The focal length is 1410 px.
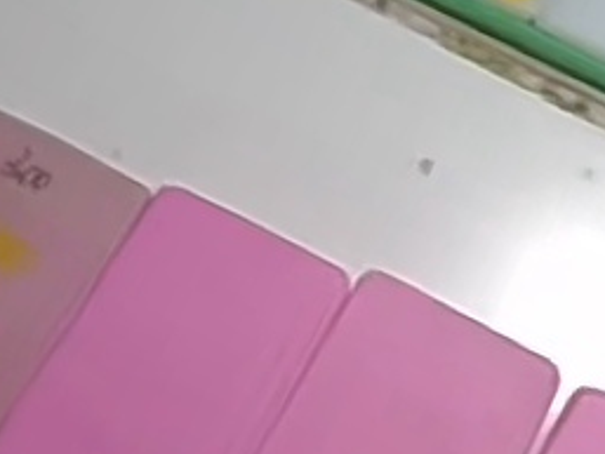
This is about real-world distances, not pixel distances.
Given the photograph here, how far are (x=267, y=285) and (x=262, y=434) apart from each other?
0.103ft

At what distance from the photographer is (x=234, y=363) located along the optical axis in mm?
289

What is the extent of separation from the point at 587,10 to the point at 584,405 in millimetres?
101

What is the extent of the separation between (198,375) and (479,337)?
0.189 ft

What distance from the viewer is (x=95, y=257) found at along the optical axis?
29.8 centimetres

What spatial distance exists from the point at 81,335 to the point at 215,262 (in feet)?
0.102

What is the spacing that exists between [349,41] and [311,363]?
23.1 cm

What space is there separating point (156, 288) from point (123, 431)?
3.1 centimetres

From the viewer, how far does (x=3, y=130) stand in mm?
309

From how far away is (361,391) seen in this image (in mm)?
285

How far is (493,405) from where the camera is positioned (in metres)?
0.281

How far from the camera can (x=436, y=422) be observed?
0.281m

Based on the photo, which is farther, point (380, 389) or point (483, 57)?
point (483, 57)

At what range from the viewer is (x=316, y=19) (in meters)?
0.497

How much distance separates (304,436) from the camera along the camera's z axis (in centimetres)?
28.2

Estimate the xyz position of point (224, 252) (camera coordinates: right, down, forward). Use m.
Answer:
(-0.016, 0.005, 0.299)

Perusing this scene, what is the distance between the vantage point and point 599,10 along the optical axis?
0.332 meters

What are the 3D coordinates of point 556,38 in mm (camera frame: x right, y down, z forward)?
(61, -45, 332)

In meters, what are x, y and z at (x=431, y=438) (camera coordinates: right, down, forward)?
(0.026, 0.042, 0.280)
